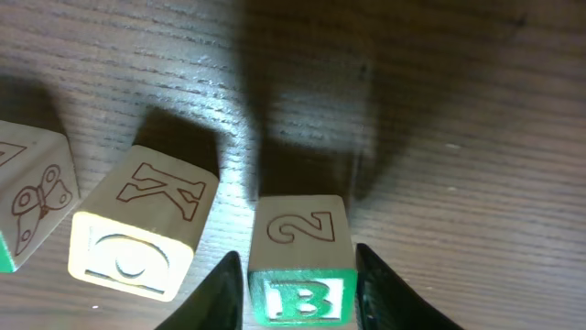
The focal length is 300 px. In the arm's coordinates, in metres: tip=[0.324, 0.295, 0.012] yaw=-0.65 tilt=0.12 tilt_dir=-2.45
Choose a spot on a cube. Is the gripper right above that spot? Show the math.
Cube: pixel (302, 267)
Going straight down, the gripper lands at: (289, 272)
Gap right in the image ≈ 0.003 m
Gap up in the image ≈ 0.012 m
Image right, in the arm's axes = (cos(yaw), sin(yaw)) = (cos(-0.65), sin(-0.65)) = (0.796, -0.605)
Image up, in the arm's axes = (-sin(yaw), cos(yaw)) = (0.605, 0.796)
Move = gap right × image right + gap up × image up = 0.003 × (0.796, -0.605) + 0.012 × (0.605, 0.796) = (0.010, 0.008) m
Goal = tip + move = (0.324, 0.295) + (0.010, 0.008) = (0.334, 0.303) m
Length of the move = √(0.010² + 0.008²) = 0.013 m
Lined up (within 0.02 m)? 0.013 < 0.02, so yes
